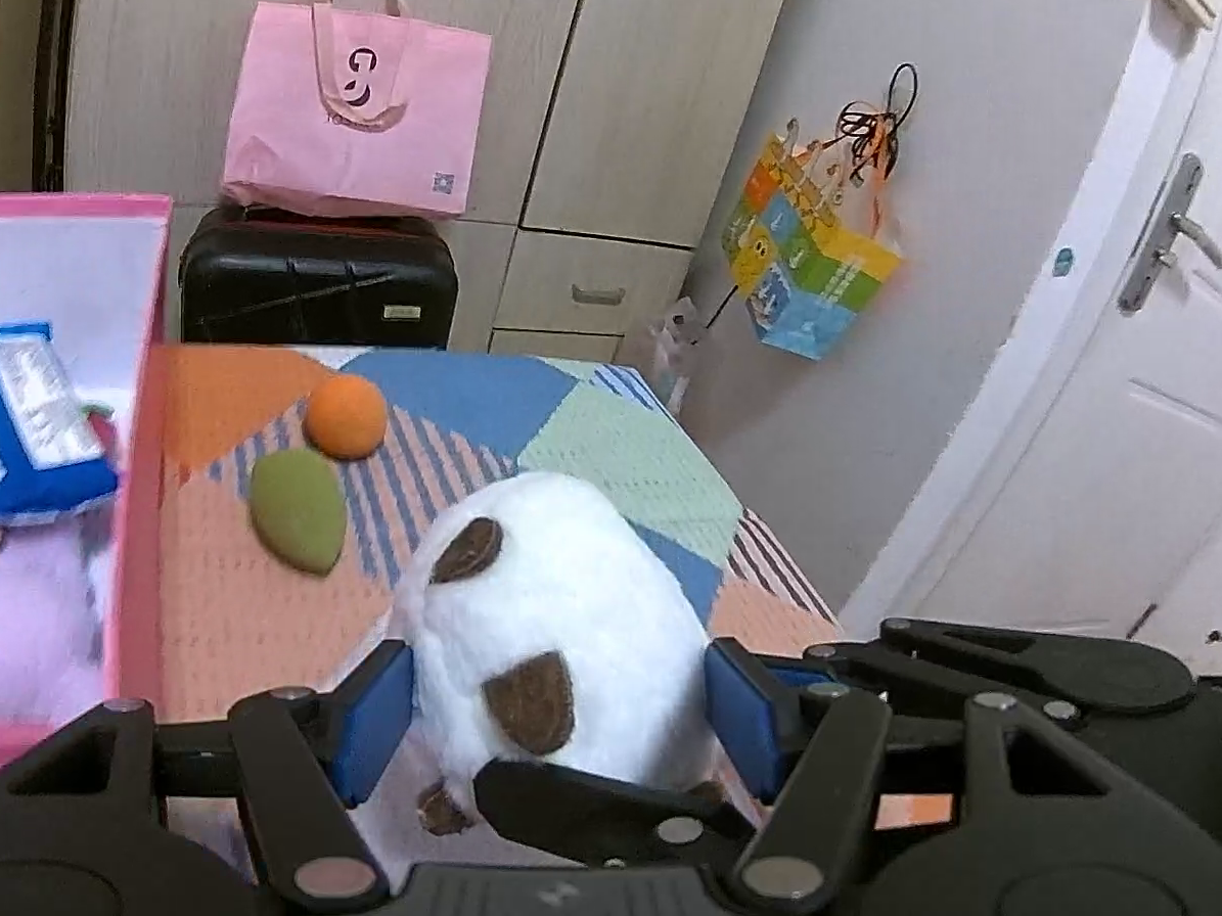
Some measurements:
Q1. Of the two, the glossy blue plastic wipes packet at <19, 454> and the smooth orange egg-shaped sponge at <343, 408>, which one is farther back?
A1. The smooth orange egg-shaped sponge

Q2. Let's figure out how wide the smooth orange egg-shaped sponge at <343, 408> is. In centimeters, please.
A2. 4.0 cm

Q3. Could you estimate how far the pink paper tote bag at <354, 112> is from the camera, in centimeters?
A3. 84.2 cm

Q4. I'm wondering how far the pink paper tote bag at <354, 112> is from the glossy blue plastic wipes packet at <19, 454>. In centimeters, please.
A4. 75.4 cm

